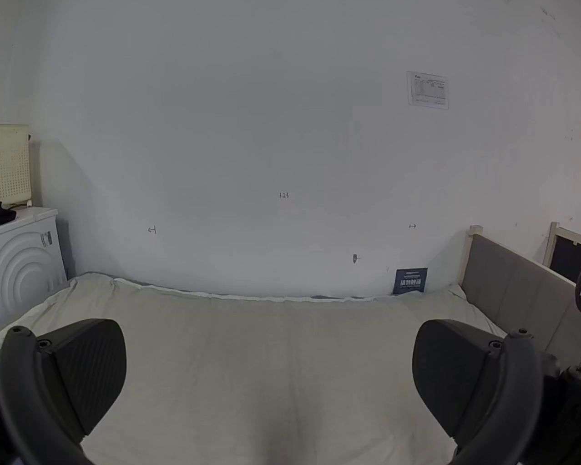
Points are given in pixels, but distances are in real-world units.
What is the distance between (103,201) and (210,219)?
0.618 meters

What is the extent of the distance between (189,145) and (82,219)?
0.809 meters

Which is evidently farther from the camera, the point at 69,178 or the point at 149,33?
the point at 69,178

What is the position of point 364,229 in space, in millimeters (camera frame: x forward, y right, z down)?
(1152, 336, -8)

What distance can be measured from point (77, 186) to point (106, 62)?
2.302 feet

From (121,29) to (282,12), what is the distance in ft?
2.753

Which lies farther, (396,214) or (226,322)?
(396,214)

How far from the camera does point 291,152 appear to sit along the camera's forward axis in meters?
1.051

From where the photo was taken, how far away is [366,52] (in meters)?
0.925

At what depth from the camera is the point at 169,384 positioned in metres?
0.606

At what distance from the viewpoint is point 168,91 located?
0.957 m

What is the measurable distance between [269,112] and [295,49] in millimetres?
309

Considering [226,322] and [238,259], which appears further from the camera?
[238,259]

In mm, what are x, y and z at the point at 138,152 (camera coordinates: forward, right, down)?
(1040, -715, -362)

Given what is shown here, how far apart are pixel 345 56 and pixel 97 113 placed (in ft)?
4.125

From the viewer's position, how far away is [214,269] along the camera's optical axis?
119.8 centimetres

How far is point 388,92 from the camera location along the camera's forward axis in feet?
3.218

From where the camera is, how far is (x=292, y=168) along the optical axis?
107.1cm

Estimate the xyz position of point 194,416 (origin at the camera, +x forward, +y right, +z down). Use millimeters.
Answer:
(522, -221, 474)

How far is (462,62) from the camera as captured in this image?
92.7cm

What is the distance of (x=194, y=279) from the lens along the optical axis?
121.5 cm
